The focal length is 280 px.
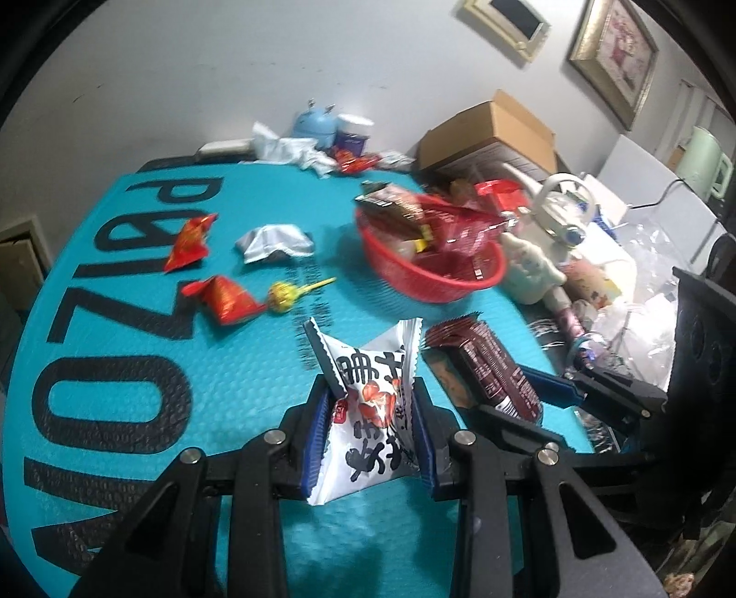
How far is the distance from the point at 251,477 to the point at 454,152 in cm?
58.4

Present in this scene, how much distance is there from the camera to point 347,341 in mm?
245

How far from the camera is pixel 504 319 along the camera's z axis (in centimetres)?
32.2

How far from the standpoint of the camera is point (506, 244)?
329 millimetres

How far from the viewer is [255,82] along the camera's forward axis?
1.300 feet

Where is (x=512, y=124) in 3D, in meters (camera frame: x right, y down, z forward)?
(0.277, -0.339, 0.417)

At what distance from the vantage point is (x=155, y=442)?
136mm

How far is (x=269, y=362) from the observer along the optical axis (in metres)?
0.209

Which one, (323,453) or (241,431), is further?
(241,431)

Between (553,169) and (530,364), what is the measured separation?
1.572 feet

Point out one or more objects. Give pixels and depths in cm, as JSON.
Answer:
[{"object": "white snack packet", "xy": [369, 404], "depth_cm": 9.3}]

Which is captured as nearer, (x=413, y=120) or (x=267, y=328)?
(x=267, y=328)

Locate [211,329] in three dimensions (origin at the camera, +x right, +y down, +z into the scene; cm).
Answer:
(-13.2, 2.5, 21.2)

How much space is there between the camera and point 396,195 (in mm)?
259

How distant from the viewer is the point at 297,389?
0.661 feet

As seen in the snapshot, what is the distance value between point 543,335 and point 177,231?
0.505 metres

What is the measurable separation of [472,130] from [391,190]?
327 mm
